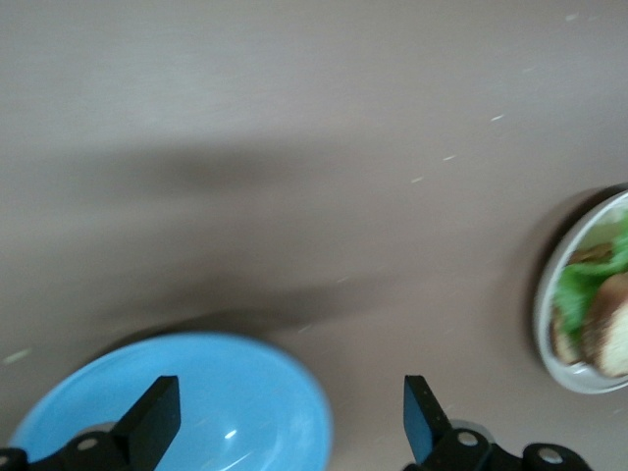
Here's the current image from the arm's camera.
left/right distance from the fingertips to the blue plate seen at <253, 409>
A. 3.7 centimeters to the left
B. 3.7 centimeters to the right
A
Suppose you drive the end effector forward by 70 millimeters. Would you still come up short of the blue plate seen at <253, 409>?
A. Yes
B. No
A
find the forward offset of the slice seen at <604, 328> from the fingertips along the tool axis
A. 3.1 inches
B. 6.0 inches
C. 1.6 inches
B
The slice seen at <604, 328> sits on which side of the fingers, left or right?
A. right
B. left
A
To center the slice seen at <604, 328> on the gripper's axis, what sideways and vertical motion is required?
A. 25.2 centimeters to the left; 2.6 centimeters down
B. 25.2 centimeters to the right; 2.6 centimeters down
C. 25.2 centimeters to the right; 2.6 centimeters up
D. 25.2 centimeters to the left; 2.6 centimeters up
B
